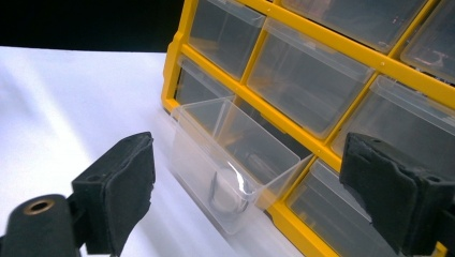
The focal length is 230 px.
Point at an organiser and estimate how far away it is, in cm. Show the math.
Position in the image: (308, 79)
Edges: (257, 59), (347, 104)
Apparent span = √((347 - 257)² + (104 - 59)²) = 101 px
Real span ≈ 10.8 cm
Distance from the camera = focal length · real span / apparent span = 230 · 10.8 / 101 = 24.6 cm
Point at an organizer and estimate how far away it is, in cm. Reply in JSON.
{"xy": [277, 42], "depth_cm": 24.8}
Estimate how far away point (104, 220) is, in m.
0.064
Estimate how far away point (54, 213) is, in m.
0.057
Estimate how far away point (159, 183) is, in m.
0.276
